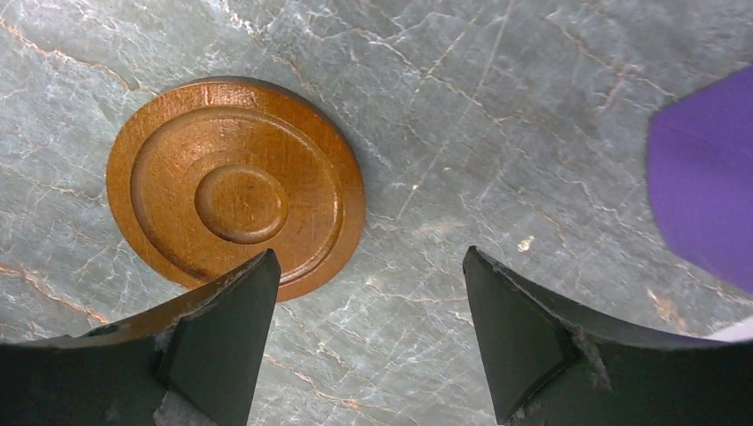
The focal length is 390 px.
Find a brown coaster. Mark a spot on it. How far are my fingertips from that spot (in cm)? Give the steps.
Where the fingertips would meet: at (370, 257), depth ≈ 15.0 cm
Brown coaster: at (233, 173), depth ≈ 16.5 cm
Forward = object depth - fingertip depth = 16.5 - 15.0 = 1.5 cm
Right of the fingertips ≈ -5.9 cm
Down from the fingertips ≈ -3.4 cm
Total distance = sqrt(forward^2 + right^2 + down^2) = sqrt(1.5^2 + (-5.9)^2 + (-3.4)^2) = 7.0 cm
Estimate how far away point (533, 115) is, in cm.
17.0
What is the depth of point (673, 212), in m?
0.186
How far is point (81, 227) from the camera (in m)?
0.178
